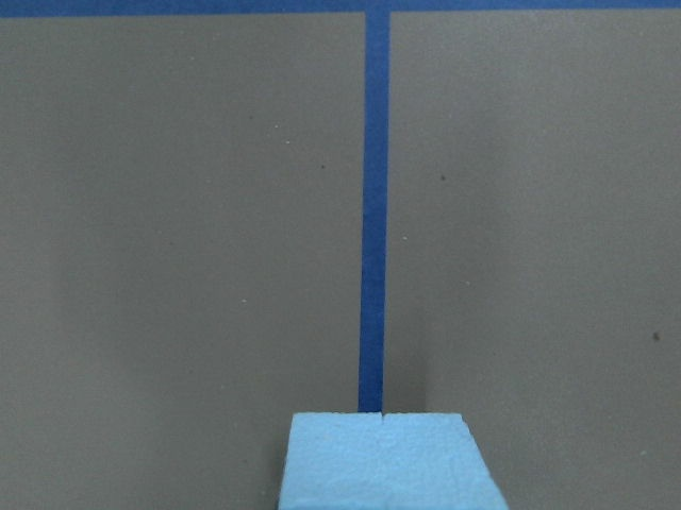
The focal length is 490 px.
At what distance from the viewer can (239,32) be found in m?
0.204

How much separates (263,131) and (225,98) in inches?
0.84

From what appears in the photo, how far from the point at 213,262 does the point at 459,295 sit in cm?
10.2

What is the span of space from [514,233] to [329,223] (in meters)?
0.075

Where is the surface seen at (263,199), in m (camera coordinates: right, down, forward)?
(-0.032, -0.022, 0.204)

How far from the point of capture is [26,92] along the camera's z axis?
0.683 feet

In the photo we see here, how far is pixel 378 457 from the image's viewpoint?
0.140 meters

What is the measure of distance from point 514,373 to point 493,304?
29mm

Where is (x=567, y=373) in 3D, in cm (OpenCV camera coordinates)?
(9.2, 4.9, 19.8)

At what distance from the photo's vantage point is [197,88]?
0.205 m

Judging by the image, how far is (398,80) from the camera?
0.659 feet

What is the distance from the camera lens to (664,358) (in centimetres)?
19.7

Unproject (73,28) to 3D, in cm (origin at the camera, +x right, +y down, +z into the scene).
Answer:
(-11.3, -9.6, 20.7)

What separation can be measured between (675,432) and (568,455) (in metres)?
0.043

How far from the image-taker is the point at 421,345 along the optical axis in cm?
20.1

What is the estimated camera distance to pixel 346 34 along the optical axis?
7.94 inches

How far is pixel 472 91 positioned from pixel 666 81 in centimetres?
7.7

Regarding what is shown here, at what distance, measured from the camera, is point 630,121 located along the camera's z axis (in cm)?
19.7
